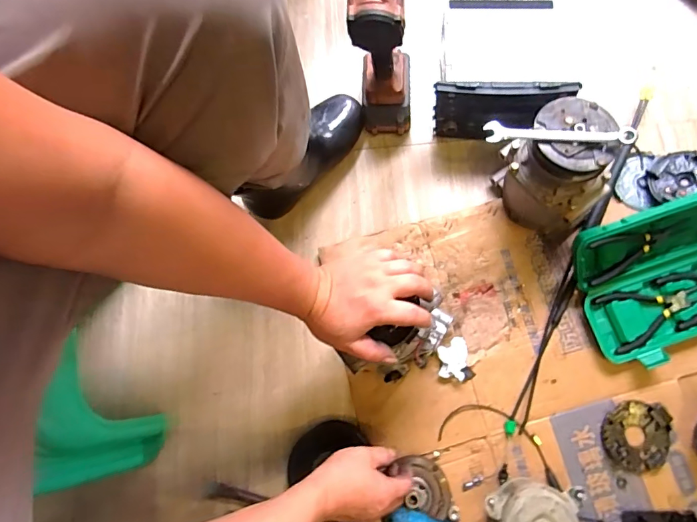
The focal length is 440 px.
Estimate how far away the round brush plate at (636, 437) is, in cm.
60.6
